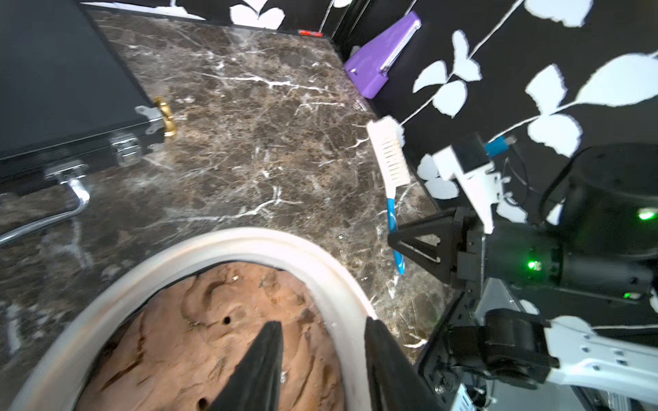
From the camera's point of view, is the spot at <289, 245> more than 9 cm away? Yes
What depth does the camera see the spot at <433, 386> at? Tell me briefly. I'd estimate 37.4 cm.
Can you tell if the spot at <88, 203> is closer to the camera than the spot at <546, 40>? Yes
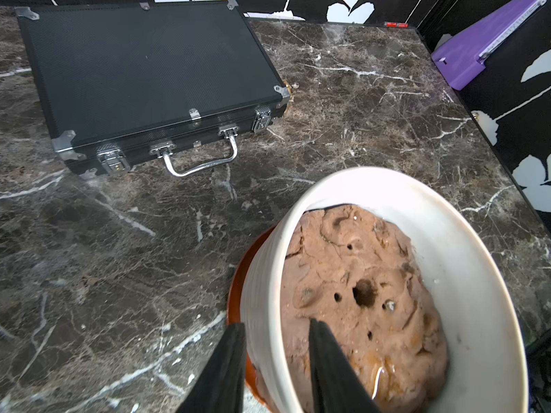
From the camera's point of view, is the spot at <364, 122> more than 30 cm away? Yes
What depth does the camera see the spot at <78, 48> at? Tell me briefly. I'd estimate 28.3 cm.
Can you tell if the spot at <41, 327> is closer to the camera than the spot at <259, 99>? Yes
